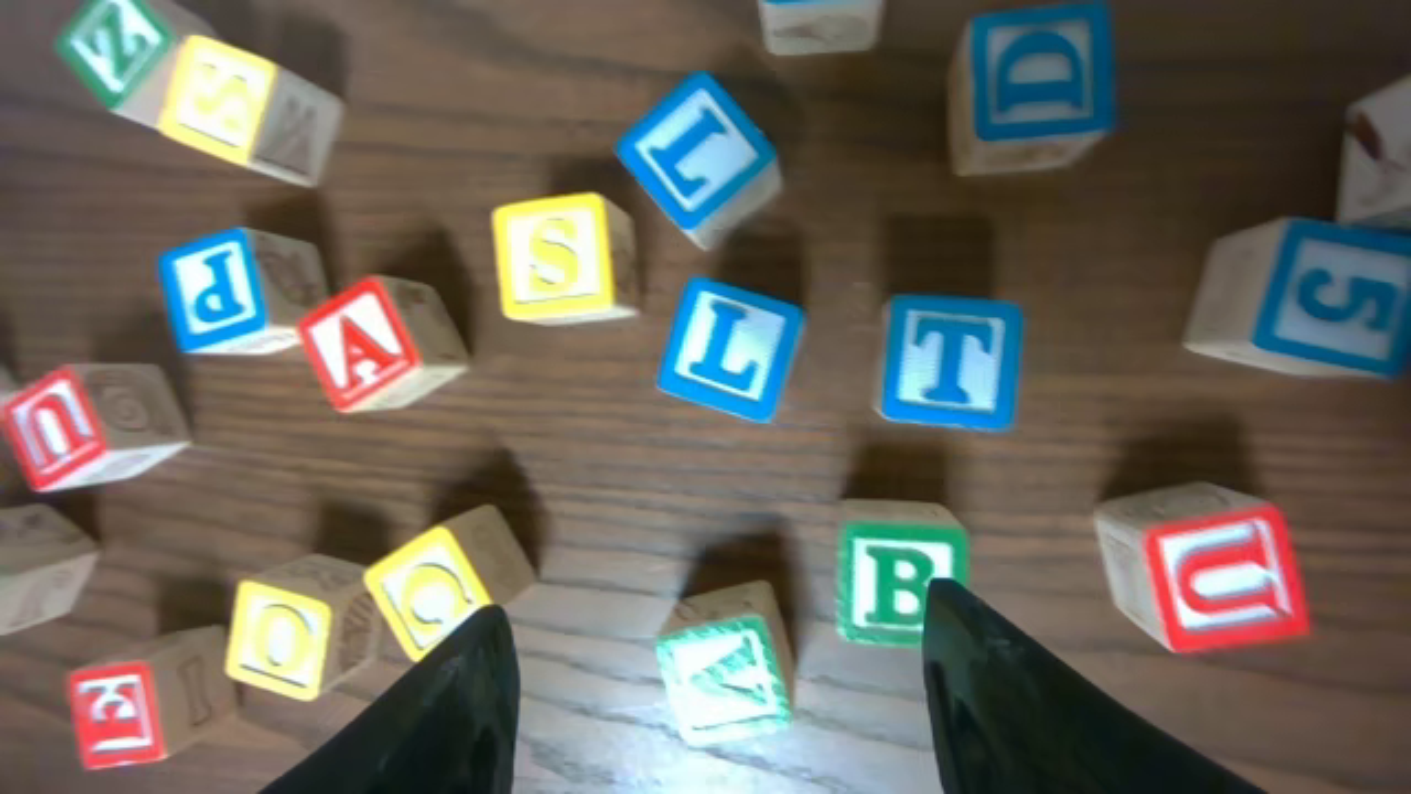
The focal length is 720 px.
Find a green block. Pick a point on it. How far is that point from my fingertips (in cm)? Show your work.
Where the fingertips would meet: at (696, 656), depth ≈ 9.5 cm
Green block: at (905, 548), depth ≈ 17.3 cm
Forward = object depth - fingertip depth = 17.3 - 9.5 = 7.8 cm
Right of the fingertips ≈ 5.0 cm
Down from the fingertips ≈ 0.3 cm
Total distance = √(forward² + right² + down²) = √(7.8² + 5.0² + 0.3²) = 9.3 cm
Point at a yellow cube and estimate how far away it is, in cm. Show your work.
Location: (565, 245)
Opposite edges: (559, 198), (572, 323)
Apparent size = √((572 - 559)² + (323 - 198)²) = 126 px
Physical size ≈ 3.2 cm
Depth = focal length · physical size / apparent size = 720 · 3.2 / 126 = 18.3 cm
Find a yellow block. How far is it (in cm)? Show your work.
Location: (223, 78)
Opposite edges: (200, 149), (234, 48)
Apparent size = √((234 - 200)² + (149 - 48)²) = 107 px
Physical size ≈ 3.0 cm
Depth = focal length · physical size / apparent size = 720 · 3.0 / 107 = 20.2 cm
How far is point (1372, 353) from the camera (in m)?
0.154
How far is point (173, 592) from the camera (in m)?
0.243
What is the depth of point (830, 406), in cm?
20.4
